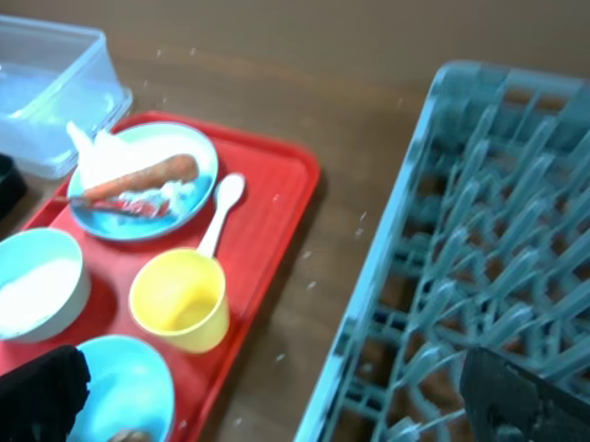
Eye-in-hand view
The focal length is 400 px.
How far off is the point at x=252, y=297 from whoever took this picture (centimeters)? about 40.0 centimeters
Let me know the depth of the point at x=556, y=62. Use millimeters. about 470 millimeters
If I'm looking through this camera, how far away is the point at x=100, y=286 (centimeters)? about 41.4 centimeters
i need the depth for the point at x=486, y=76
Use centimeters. about 43.2 centimeters
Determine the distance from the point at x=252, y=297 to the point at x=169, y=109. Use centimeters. about 33.3 centimeters
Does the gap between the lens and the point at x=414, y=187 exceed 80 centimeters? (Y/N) N
